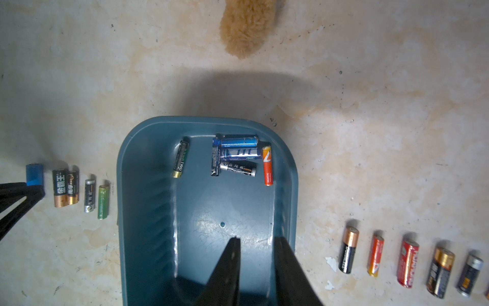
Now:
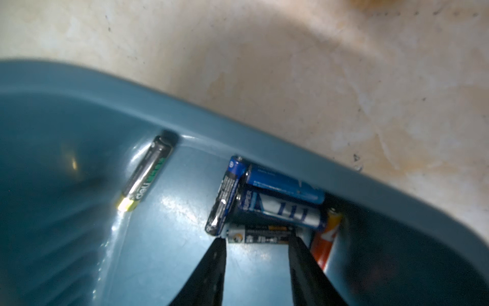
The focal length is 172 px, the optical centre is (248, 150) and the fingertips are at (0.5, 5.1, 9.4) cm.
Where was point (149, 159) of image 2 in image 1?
[181, 150]
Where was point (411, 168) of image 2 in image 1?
[301, 115]
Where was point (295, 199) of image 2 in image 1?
[244, 146]
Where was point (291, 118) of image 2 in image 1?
[235, 111]
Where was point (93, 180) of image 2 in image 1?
[161, 166]
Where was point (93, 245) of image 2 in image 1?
[167, 199]
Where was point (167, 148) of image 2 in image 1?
[186, 144]
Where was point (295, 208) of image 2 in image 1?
[245, 150]
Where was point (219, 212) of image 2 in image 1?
[214, 164]
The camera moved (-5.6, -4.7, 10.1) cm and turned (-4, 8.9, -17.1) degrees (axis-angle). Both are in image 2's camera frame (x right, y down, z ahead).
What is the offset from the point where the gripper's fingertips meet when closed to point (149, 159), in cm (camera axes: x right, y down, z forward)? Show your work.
In image 1: (181, 150)
Lens distortion: small
Corrected for the turn = (181, 150) rotated by (4, -8.9, 17.1) degrees = (153, 112)
Disparity in y = 112 − 159 = -47 px
Pixels from centre = 112 − 150 = -38 px
Depth = (focal length × move down − pixels from centre × move ahead) ÷ disparity = (172 × (-4.7) − (-38) × 10.1) ÷ (-47) = (-808.4 − (-383.8)) ÷ (-47) = -424.6 ÷ (-47) = 9.0 cm
Right of the camera = (x − centre x) × depth ÷ focal length = (149 − 248) × 9.0 ÷ 172 = -5.2 cm
Down from the camera = (y − centre y) × depth ÷ focal length = (159 − 150) × 9.0 ÷ 172 = 0.5 cm
Offset = (right, down, depth) − fingertips = (-5.2, 0.5, 9.0) − (0.5, 5.1, 9.4) = (-5.7, -4.6, -0.4) cm
Between the fingers? no
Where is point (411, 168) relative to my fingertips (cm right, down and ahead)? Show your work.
In image 1: (301, 115)
Lens distortion: small
Corrected for the turn = (301, 115) rotated by (4, -8.9, 17.1) degrees = (283, 117)
Disparity in x = 283 − 411 = -128 px
Pixels from centre = 283 − 248 = 35 px
Depth = (focal length × move right − pixels from centre × move ahead) ÷ disparity = (172 × (-5.6) − 35 × 10.1) ÷ (-128) = (-963.2 − 353.5) ÷ (-128) = -1316.7 ÷ (-128) = 10.3 cm
Right of the camera = (x − centre x) × depth ÷ focal length = (411 − 248) × 10.3 ÷ 172 = 9.8 cm
Down from the camera = (y − centre y) × depth ÷ focal length = (168 − 150) × 10.3 ÷ 172 = 1.1 cm
Offset = (right, down, depth) − fingertips = (9.8, 1.1, 10.3) − (0.5, 5.1, 9.4) = (9.3, -4.0, 0.9) cm
Between the fingers? no
